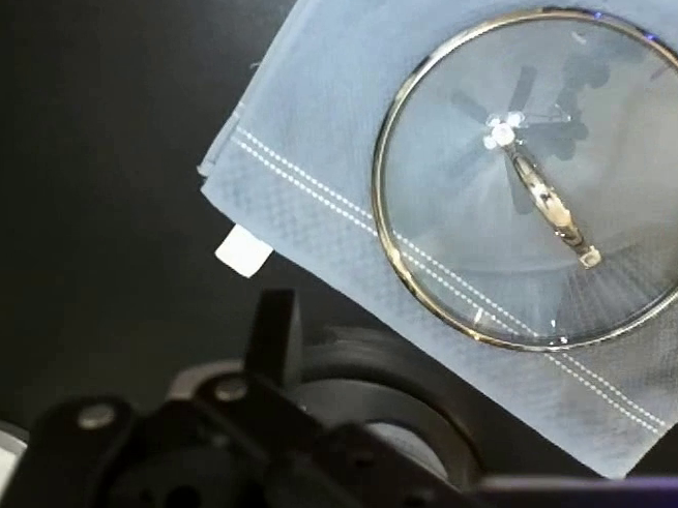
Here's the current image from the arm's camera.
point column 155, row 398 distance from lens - 0.664 m
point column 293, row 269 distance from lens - 0.604 m
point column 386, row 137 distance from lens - 0.553 m
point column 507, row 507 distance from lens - 0.092 m
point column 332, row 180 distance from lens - 0.576 m
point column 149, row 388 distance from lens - 0.662 m
